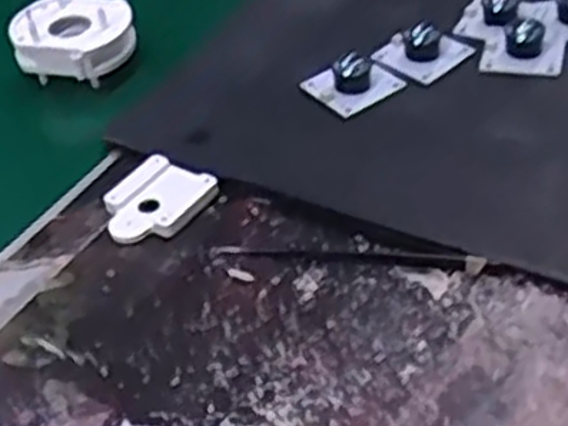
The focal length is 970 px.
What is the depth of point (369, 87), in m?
0.526
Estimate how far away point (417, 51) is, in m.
0.542
